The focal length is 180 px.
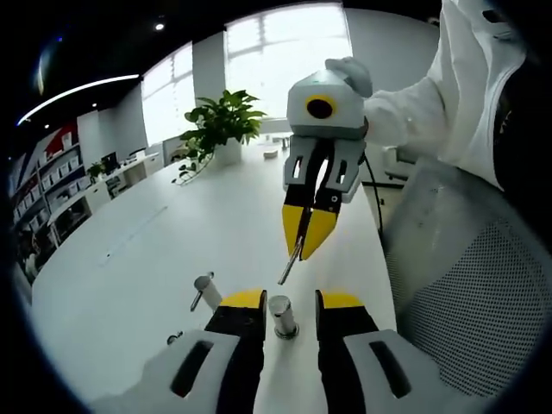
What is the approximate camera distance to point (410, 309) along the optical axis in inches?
7.14

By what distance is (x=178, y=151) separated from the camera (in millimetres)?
1634

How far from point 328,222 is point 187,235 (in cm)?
32.0

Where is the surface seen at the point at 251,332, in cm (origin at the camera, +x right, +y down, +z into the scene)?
(-1.6, 5.2, 6.4)

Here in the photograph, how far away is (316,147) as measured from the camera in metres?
0.187

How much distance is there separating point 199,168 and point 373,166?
2.115 metres

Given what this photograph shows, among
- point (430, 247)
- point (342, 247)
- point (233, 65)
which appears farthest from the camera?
point (233, 65)

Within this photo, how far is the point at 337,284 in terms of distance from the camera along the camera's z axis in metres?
0.227

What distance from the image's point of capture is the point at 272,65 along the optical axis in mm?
1887

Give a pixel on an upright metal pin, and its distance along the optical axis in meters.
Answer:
(281, 316), 0.138 meters

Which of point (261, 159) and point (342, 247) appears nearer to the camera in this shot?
point (342, 247)

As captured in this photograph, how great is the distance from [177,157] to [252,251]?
6.089 ft

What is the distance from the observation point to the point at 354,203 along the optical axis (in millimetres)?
415

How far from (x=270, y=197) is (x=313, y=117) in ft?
1.080

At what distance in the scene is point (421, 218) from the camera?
0.730 feet

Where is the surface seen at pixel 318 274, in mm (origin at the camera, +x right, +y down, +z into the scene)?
(43, 91, 246)

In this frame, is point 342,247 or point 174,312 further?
point 342,247

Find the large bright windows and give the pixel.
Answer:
(285,51)

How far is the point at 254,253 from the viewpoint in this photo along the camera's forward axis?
0.970ft
